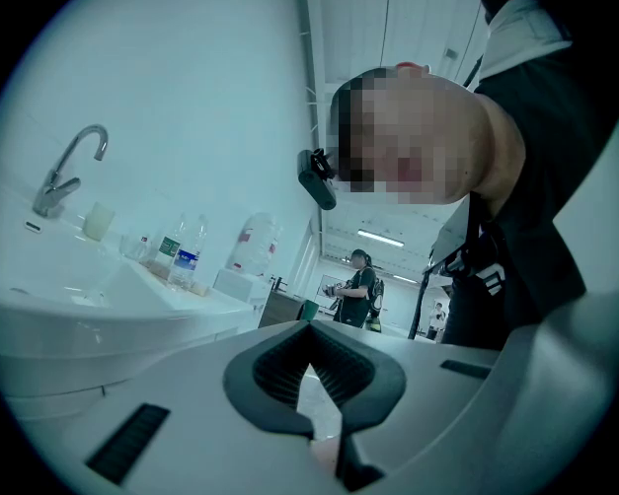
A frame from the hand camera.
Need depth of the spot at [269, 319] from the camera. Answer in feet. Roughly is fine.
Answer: around 5 feet
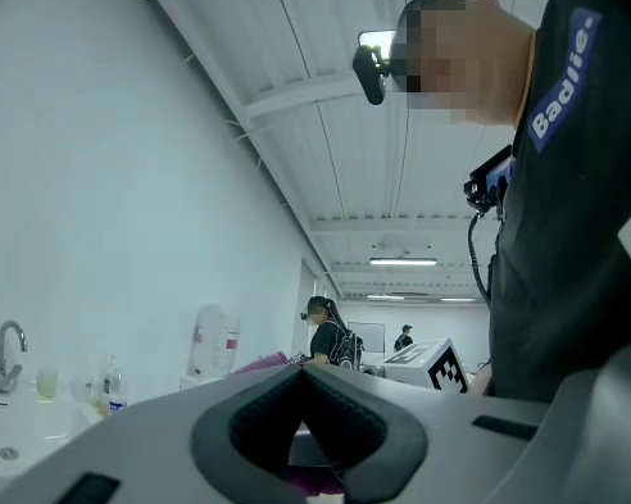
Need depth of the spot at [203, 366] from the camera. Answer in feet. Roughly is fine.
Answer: around 3 feet
